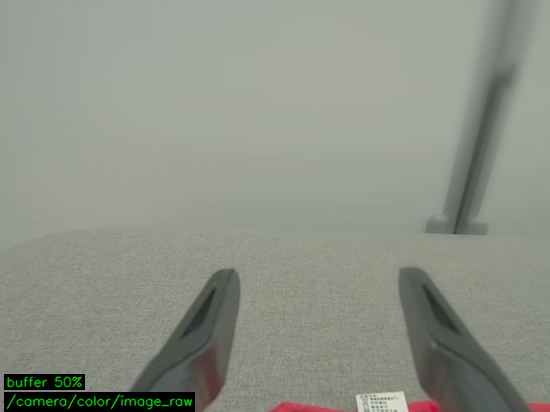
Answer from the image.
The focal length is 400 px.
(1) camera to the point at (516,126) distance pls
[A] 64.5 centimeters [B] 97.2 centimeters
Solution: [A] 64.5 centimeters
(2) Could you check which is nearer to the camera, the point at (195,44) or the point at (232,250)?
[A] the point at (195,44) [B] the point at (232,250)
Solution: [B] the point at (232,250)
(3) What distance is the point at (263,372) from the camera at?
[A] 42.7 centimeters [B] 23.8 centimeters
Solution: [B] 23.8 centimeters
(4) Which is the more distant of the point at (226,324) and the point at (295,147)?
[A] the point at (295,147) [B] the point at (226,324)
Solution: [A] the point at (295,147)
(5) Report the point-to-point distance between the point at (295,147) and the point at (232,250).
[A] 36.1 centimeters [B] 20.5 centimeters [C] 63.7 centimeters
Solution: [A] 36.1 centimeters
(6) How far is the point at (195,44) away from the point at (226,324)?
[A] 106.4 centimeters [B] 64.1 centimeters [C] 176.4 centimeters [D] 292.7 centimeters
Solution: [B] 64.1 centimeters
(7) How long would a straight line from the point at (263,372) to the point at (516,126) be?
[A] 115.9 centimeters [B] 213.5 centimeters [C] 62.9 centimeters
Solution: [C] 62.9 centimeters
